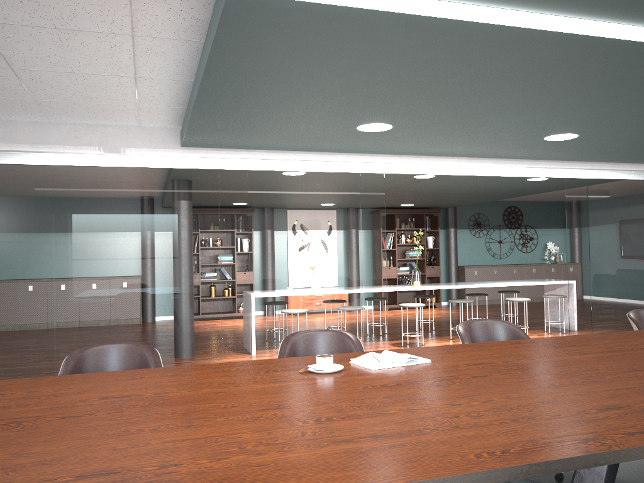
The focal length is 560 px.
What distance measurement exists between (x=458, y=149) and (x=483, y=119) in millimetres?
1138

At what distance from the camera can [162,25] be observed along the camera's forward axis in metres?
2.50

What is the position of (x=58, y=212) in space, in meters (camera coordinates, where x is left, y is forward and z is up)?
(2.03, 4.31, 0.23)

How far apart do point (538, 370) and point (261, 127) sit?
2502 mm

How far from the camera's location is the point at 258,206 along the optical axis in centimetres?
477

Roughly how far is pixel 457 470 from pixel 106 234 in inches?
152

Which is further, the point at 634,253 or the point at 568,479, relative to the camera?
the point at 634,253

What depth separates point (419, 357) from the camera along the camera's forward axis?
2322 millimetres

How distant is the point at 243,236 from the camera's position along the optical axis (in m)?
4.73

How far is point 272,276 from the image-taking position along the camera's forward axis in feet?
15.7

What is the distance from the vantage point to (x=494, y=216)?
12272 mm

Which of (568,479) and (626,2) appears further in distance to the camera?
(568,479)

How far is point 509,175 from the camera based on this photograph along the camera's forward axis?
5.51m

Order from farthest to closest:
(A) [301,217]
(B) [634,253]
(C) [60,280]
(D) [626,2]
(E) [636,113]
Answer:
1. (B) [634,253]
2. (A) [301,217]
3. (C) [60,280]
4. (E) [636,113]
5. (D) [626,2]

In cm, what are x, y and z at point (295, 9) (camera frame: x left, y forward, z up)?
(10, 200, 83)

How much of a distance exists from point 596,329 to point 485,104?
354cm

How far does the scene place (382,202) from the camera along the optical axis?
5.13 m

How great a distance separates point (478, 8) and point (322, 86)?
109 cm

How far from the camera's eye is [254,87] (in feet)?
9.59

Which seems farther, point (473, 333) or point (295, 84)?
point (473, 333)

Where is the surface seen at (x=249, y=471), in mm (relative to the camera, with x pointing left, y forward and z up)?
(151, 1167, -481)

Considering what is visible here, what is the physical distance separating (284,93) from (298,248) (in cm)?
203

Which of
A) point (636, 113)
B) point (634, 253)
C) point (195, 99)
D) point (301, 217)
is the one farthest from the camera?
point (634, 253)
